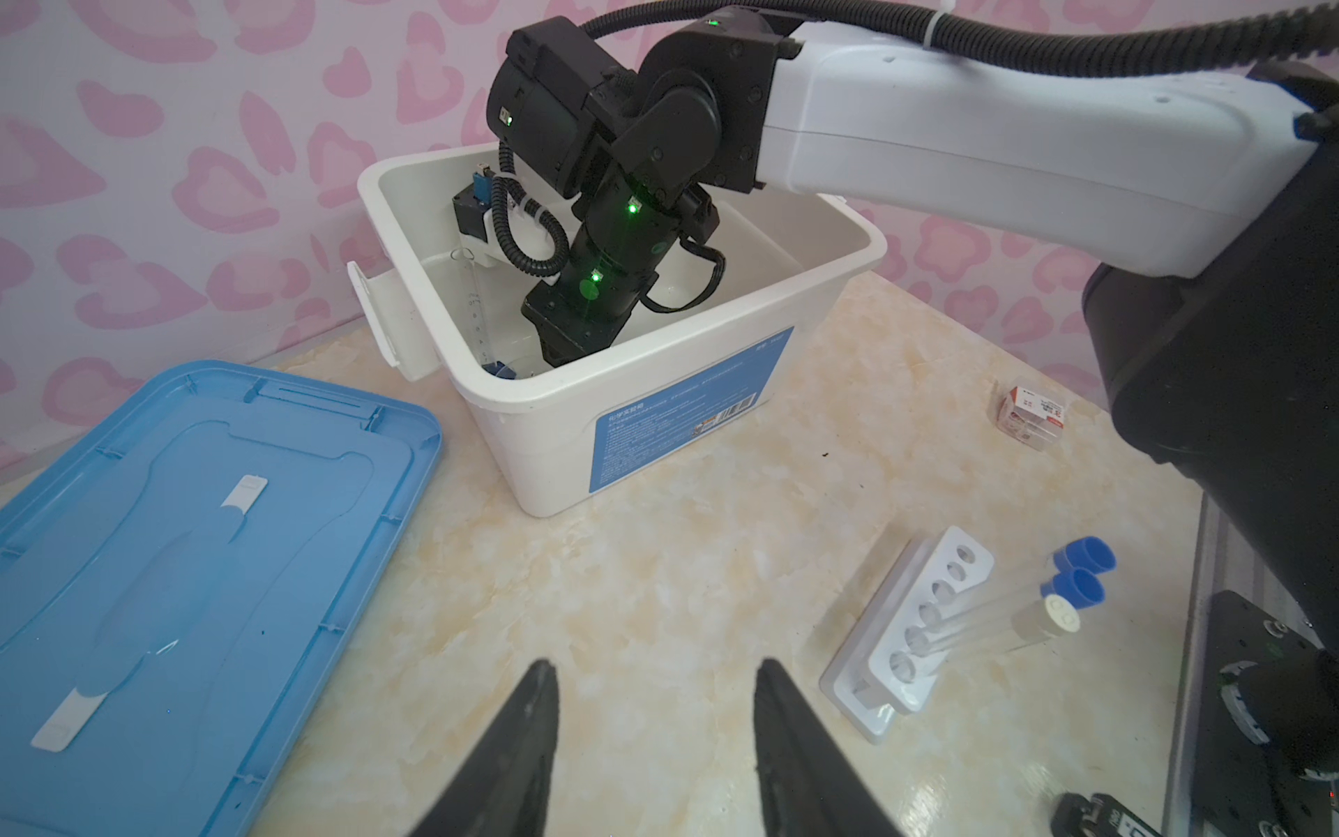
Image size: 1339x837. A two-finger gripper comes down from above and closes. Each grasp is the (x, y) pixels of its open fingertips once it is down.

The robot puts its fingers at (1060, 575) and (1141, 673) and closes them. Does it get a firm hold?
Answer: No

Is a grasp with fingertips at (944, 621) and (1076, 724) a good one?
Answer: No

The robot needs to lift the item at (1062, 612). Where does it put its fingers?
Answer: [[988, 526], [1105, 631]]

